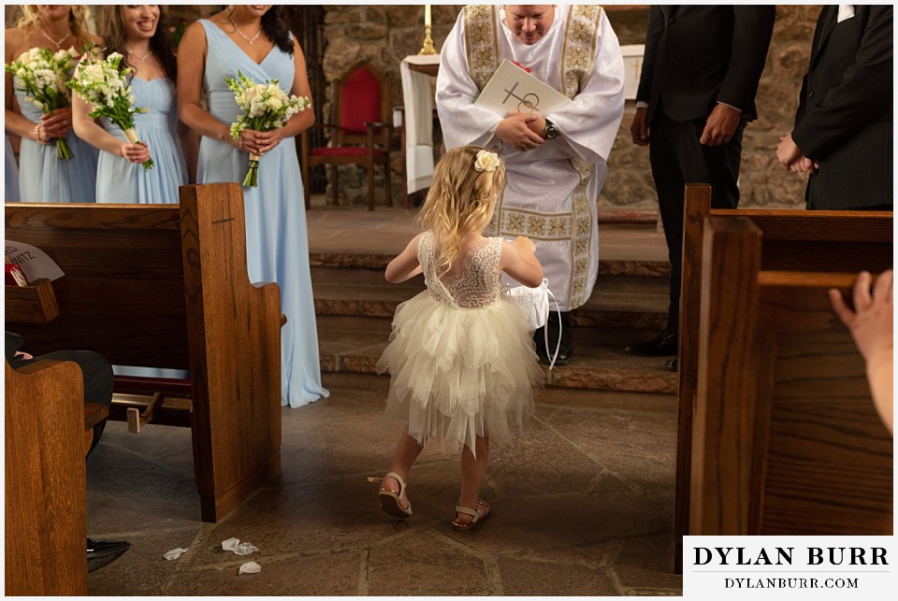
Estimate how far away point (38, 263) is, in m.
2.554
